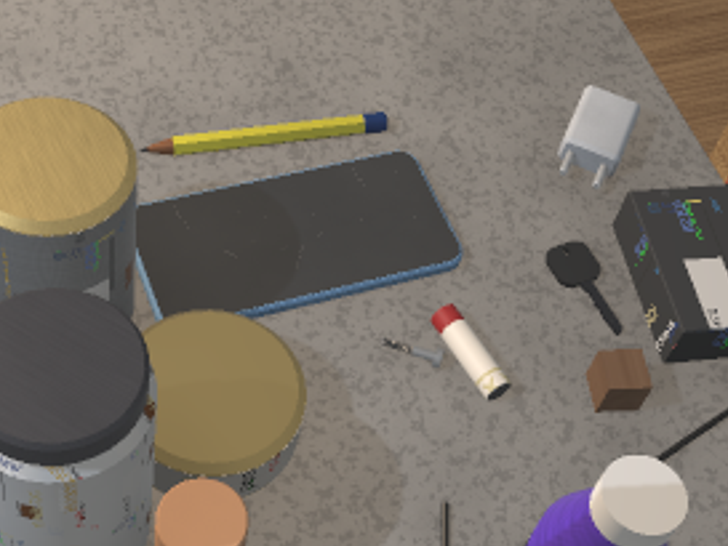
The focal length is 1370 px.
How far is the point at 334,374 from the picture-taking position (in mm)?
651

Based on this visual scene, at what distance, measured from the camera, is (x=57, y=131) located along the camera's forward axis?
570mm

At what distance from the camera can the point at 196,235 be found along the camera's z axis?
0.68 metres

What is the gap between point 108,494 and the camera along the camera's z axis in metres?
0.49

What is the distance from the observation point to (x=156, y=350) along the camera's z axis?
60.3 centimetres

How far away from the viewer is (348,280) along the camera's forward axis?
67.4 centimetres

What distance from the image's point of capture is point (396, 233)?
2.284 ft
